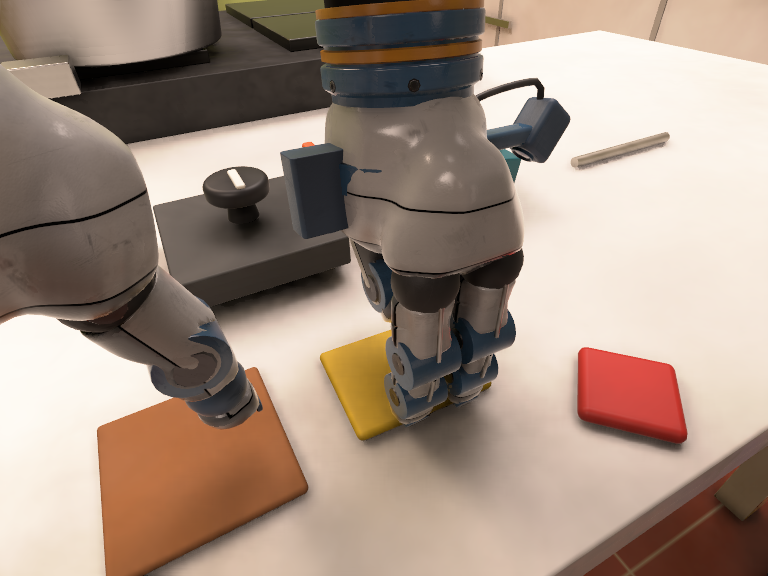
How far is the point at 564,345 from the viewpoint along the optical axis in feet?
0.866

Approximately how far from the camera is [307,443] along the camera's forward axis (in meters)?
0.218

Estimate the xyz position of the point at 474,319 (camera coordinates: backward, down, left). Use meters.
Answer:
(-0.188, 0.013, -0.037)

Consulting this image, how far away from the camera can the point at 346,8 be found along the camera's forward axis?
14.1 cm

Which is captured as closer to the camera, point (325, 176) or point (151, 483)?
point (325, 176)

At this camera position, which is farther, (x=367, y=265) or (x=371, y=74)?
(x=367, y=265)

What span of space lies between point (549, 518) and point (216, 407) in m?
0.141

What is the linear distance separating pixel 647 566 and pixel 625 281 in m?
0.828

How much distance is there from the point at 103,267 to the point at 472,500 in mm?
166

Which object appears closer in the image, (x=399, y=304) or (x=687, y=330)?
(x=399, y=304)

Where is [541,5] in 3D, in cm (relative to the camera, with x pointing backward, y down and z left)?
(-201.7, -124.2, -69.2)

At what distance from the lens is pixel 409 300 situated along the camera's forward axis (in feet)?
0.532

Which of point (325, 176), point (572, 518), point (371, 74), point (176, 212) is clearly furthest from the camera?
point (176, 212)

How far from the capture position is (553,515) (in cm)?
19.0

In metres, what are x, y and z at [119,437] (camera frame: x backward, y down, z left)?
(-0.217, 0.071, 0.125)

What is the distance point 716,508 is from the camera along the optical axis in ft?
3.075

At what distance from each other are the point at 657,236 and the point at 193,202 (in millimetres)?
350

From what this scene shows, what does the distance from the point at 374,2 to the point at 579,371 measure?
0.643 ft

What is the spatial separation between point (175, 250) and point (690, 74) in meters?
0.769

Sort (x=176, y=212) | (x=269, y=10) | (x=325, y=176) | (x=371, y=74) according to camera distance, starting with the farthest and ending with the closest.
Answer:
1. (x=269, y=10)
2. (x=176, y=212)
3. (x=325, y=176)
4. (x=371, y=74)

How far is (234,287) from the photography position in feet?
0.915

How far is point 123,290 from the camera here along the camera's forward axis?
11.7 cm

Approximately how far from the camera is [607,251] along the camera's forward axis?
0.336 m
